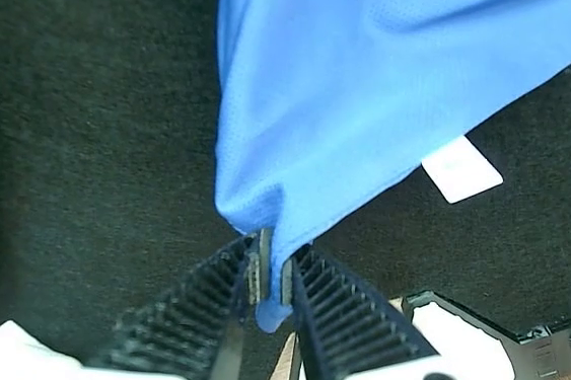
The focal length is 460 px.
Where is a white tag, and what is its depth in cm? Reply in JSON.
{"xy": [461, 169], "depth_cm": 18.9}
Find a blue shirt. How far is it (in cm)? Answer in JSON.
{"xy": [385, 64], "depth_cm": 14.3}
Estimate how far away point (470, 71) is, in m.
0.15
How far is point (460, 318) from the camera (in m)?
0.24
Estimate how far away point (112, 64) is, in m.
0.15
